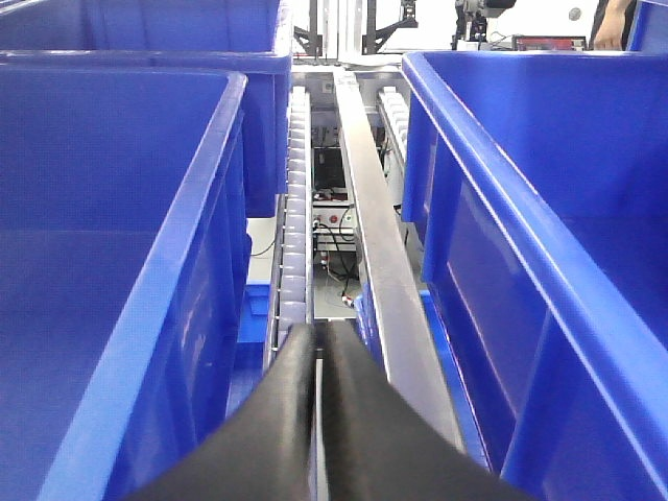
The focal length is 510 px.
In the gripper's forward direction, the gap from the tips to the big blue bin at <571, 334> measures 4.5 cm.
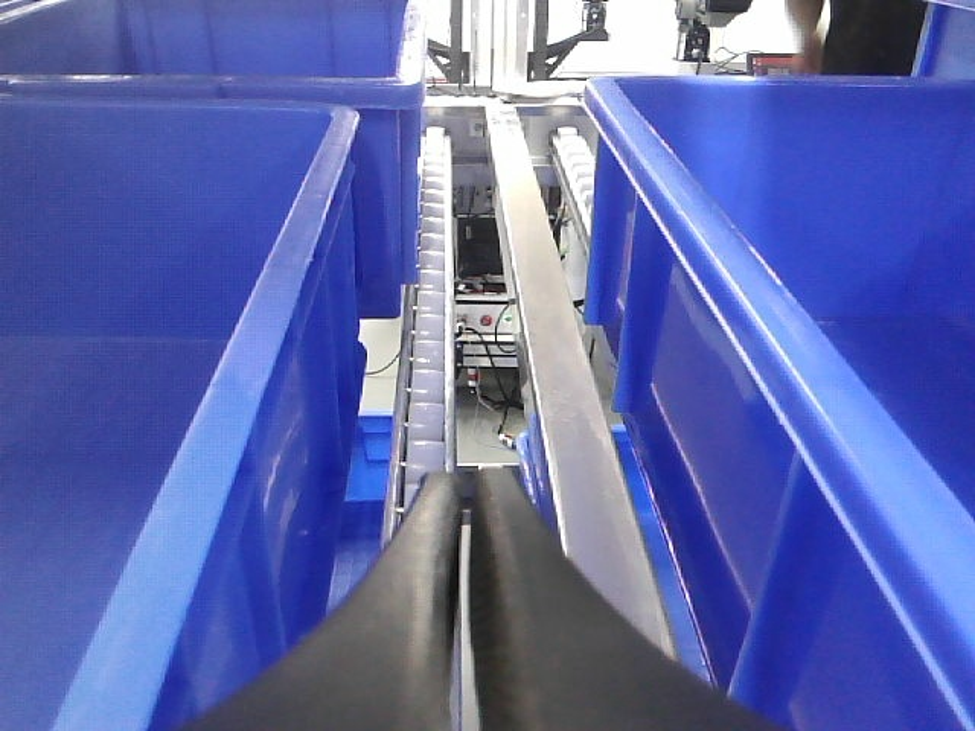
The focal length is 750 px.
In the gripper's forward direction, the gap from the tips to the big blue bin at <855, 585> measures 5.1 cm.
